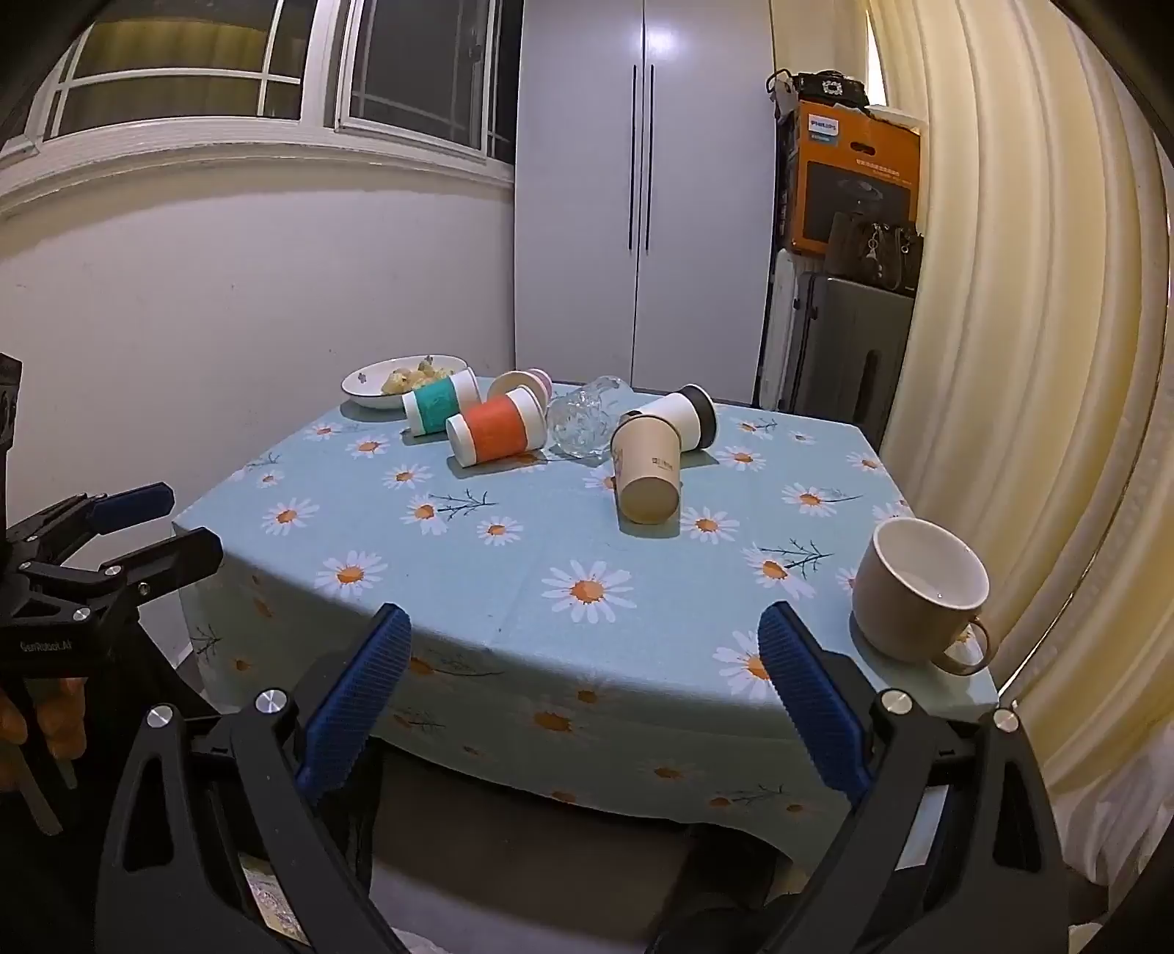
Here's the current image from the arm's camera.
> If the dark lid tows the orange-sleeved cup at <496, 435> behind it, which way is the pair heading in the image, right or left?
right
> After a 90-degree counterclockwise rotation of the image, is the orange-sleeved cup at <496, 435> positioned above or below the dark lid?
below
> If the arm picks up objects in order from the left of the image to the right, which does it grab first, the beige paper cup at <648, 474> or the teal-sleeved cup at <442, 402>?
the teal-sleeved cup
